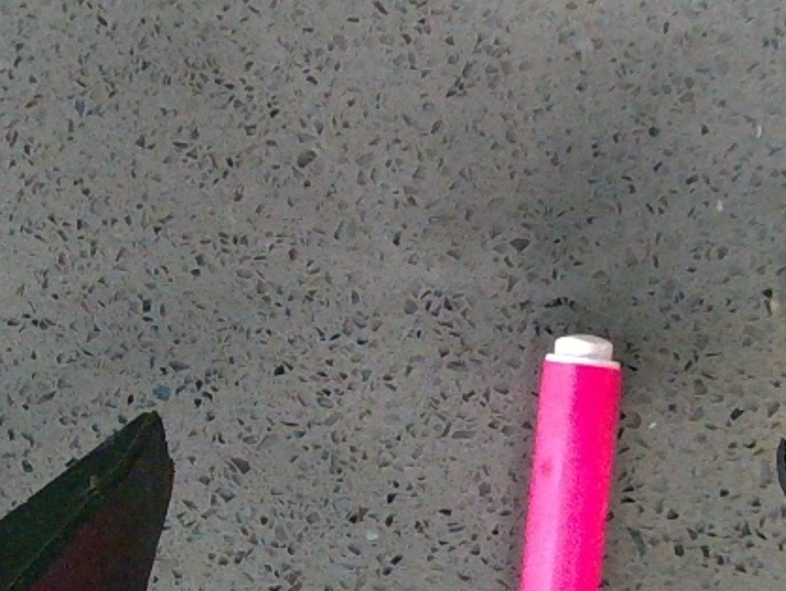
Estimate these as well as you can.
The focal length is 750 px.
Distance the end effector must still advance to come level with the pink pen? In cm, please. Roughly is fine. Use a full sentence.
To be level with the pink pen, the gripper must still advance 2 centimetres.
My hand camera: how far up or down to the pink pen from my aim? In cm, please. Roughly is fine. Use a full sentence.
In the eye-in-hand camera, the up/down gap between the gripper's aim and the pink pen is 5 centimetres down.
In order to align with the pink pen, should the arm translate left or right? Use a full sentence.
With the gripper as reference, the pink pen sits to the right.
